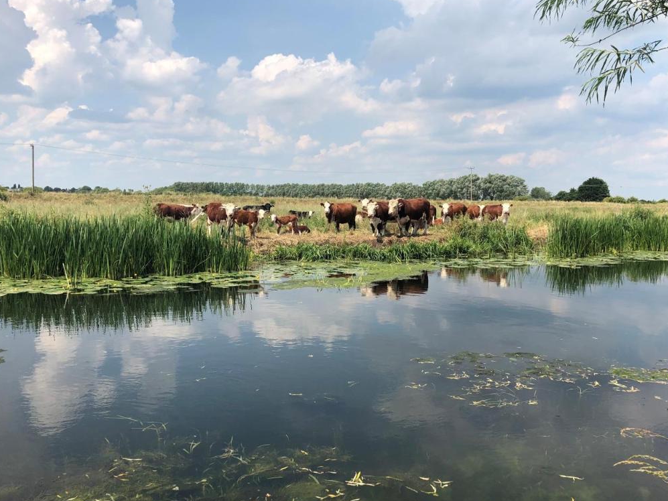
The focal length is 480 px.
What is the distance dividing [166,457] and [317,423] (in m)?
1.21

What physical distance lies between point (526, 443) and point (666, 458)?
0.99 metres

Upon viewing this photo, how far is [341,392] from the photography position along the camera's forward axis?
4692 mm

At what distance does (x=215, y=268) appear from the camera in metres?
12.7

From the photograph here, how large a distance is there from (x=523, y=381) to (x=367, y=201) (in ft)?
54.7

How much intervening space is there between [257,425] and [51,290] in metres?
7.63

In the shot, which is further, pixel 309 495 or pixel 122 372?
pixel 122 372

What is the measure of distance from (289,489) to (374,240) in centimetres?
1515

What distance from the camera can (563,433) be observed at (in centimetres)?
388

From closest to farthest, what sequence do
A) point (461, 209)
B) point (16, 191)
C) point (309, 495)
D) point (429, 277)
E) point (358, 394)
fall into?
point (309, 495) < point (358, 394) < point (429, 277) < point (461, 209) < point (16, 191)

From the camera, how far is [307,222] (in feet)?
76.0

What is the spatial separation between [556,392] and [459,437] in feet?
5.04

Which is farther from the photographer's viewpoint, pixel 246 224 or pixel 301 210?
pixel 301 210

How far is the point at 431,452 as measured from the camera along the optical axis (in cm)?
355

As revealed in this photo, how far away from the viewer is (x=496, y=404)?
174 inches

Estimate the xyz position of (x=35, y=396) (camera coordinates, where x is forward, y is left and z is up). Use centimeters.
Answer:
(460, 286, -140)

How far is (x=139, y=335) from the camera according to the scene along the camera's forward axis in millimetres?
6728

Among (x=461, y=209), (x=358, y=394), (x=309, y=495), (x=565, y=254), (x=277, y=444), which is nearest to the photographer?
(x=309, y=495)

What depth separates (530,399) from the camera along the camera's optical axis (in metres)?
4.54

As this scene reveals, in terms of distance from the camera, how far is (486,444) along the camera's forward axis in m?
3.66

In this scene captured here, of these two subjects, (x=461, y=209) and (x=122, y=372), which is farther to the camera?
(x=461, y=209)

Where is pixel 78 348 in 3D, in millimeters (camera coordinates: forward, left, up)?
(6135, 3252, -1253)

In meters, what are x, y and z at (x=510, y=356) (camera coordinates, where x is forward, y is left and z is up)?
(5.88, -2.18, -1.31)
